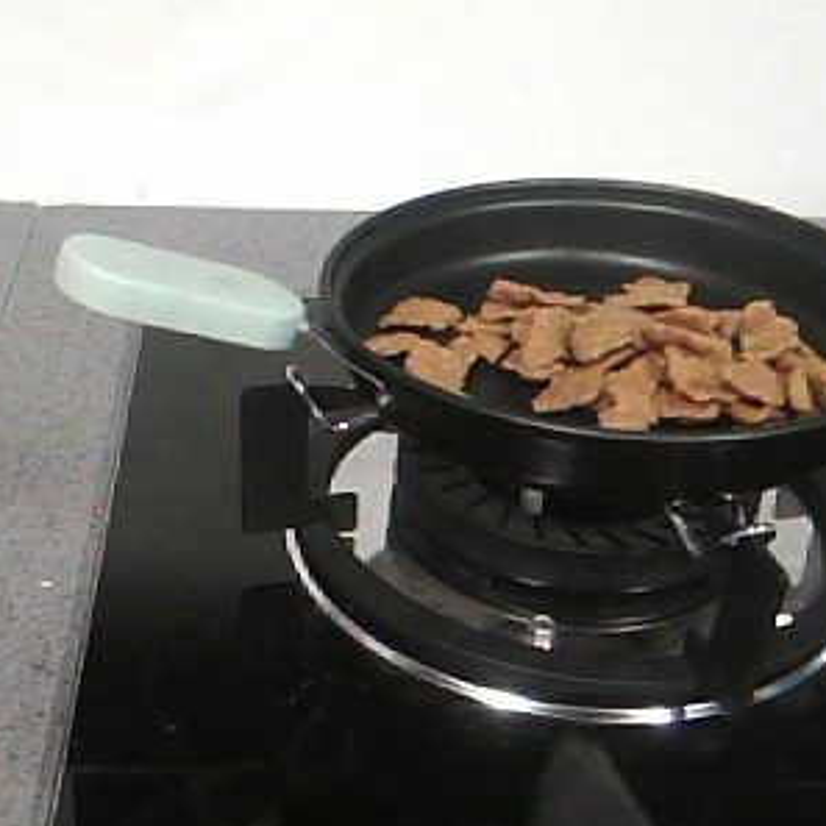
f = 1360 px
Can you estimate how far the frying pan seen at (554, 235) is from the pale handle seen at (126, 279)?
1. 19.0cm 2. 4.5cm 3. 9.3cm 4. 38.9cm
1.
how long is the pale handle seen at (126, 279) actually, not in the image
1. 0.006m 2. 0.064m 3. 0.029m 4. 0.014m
2.
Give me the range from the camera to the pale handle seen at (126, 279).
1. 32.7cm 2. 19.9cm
1.
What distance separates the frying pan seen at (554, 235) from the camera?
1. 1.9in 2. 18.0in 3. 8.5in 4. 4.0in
2.
